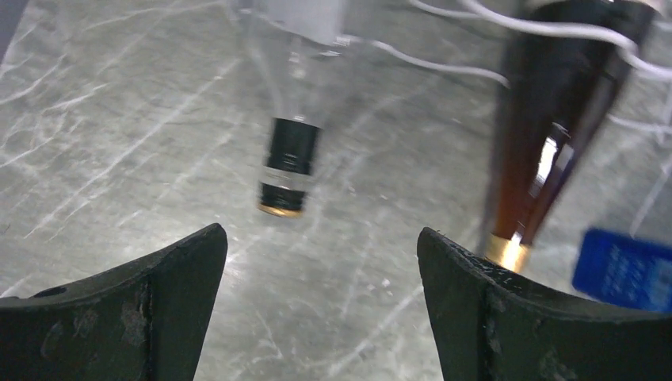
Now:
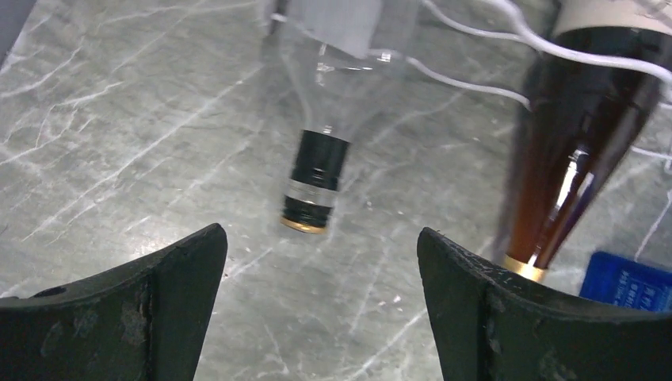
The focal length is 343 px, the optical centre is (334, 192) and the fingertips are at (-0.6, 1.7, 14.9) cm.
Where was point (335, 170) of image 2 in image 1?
[307, 155]
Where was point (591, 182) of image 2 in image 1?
[572, 157]
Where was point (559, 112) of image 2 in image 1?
[534, 88]
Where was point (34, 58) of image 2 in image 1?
[24, 66]
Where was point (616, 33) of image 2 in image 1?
[585, 5]
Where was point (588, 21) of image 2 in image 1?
out of view
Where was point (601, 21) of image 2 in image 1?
out of view
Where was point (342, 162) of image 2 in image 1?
[314, 147]
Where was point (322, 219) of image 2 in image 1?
[297, 203]
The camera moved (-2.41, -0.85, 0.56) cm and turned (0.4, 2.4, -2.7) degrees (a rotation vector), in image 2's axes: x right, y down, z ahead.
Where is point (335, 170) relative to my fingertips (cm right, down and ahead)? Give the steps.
Match in image 1: (307, 155)
Lens distortion: small
Corrected for the turn = (307, 155) rotated by (-0.4, -2.4, 2.7) degrees = (294, 156)
Disparity in x = 294 − 335 = -41 px
Pixels from centre = 294 − 334 = -40 px
Depth = (focal length × move right − pixels from centre × move ahead) / disparity = (343 × (-2.41) − (-40) × 0.56) / (-41) = (-826.63 − (-22.4)) / (-41) = -804.23 / (-41) = 19.6 cm
Right of the camera = (x − centre x) × depth / focal length = (335 − 334) × 19.6 / 343 = 0.1 cm
Down from the camera = (y − centre y) × depth / focal length = (170 − 192) × 19.6 / 343 = -1.3 cm
Offset = (right, down, depth) − fingertips = (0.1, -1.3, 19.6) − (-0.6, 1.7, 14.9) = (0.7, -3.0, 4.7) cm
Between the fingers? no
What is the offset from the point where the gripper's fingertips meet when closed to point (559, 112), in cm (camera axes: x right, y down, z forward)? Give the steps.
Match in image 1: (534, 88)
Lens distortion: small
Corrected for the turn = (534, 88) rotated by (-0.4, -2.4, 2.7) degrees = (519, 102)
Disparity in x = 519 − 559 = -40 px
Pixels from centre = 519 − 334 = 185 px
Depth = (focal length × move right − pixels from centre × move ahead) / disparity = (343 × (-2.41) − 185 × 0.56) / (-40) = (-826.63 − 103.6) / (-40) = -930.23 / (-40) = 23.3 cm
Right of the camera = (x − centre x) × depth / focal length = (559 − 334) × 23.3 / 343 = 15.3 cm
Down from the camera = (y − centre y) × depth / focal length = (112 − 192) × 23.3 / 343 = -5.4 cm
Offset = (right, down, depth) − fingertips = (15.3, -5.4, 23.3) − (-0.6, 1.7, 14.9) = (15.9, -7.1, 8.4) cm
Between the fingers? no
